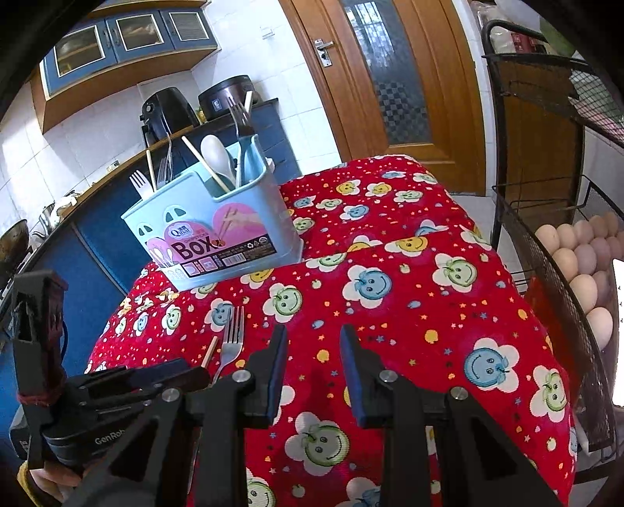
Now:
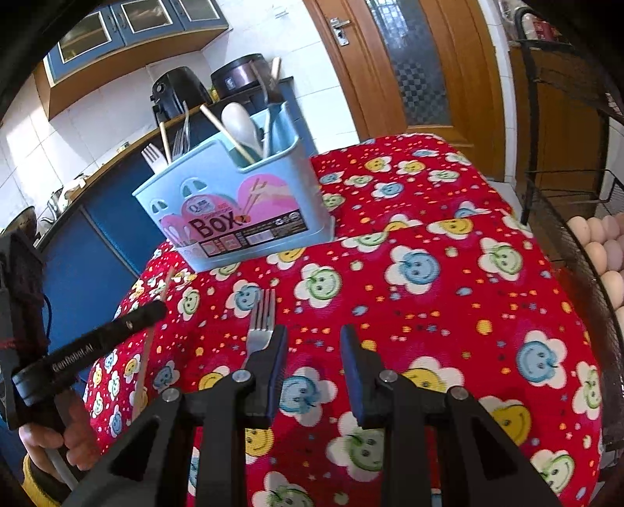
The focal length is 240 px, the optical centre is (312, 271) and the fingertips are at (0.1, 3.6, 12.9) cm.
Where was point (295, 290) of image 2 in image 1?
[263, 307]
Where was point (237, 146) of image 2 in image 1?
[214, 175]
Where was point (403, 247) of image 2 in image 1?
[359, 266]
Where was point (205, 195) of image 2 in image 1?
[185, 221]
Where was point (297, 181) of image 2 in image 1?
[266, 209]
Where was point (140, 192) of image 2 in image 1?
[128, 216]
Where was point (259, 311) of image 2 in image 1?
[231, 326]
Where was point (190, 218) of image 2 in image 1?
[172, 242]
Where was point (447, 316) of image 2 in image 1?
[395, 328]
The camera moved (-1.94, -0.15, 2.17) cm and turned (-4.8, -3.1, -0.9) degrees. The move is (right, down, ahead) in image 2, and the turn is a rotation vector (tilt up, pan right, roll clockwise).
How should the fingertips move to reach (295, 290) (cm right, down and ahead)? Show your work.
Same point in image 1: (263, 307)
Lens distortion: small
With the camera's turn undone = (263, 307) rotated by (4.8, 3.1, 0.9) degrees = (276, 286)
Disparity in x = 276 − 295 = -19 px
Pixels from centre = 276 − 312 = -36 px
Depth = (focal length × move right − pixels from centre × move ahead) / disparity = (240 × (-1.94) − (-36) × 2.17) / (-19) = (-465.6 − (-78.12)) / (-19) = -387.48 / (-19) = 20.4 cm
Right of the camera = (x − centre x) × depth / focal length = (295 − 312) × 20.4 / 240 = -1.4 cm
Down from the camera = (y − centre y) × depth / focal length = (290 − 271) × 20.4 / 240 = 1.6 cm
From the fingertips = (right, down, depth) − fingertips = (-1.4, 1.6, 20.4) − (0.1, 3.6, 12.9) = (-1.5, -2.0, 7.5) cm
Between the fingers? no
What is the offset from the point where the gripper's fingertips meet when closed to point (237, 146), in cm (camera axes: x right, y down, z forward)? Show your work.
Same point in image 1: (214, 175)
Lens distortion: too large to triangulate
Estimated depth ≈ 20.5 cm
Right of the camera ≈ -7.4 cm
Down from the camera ≈ -12.4 cm
From the fingertips = (right, down, depth) − fingertips = (-7.4, -12.4, 20.5) − (0.1, 3.6, 12.9) = (-7.5, -16.0, 7.6) cm
Between the fingers? no
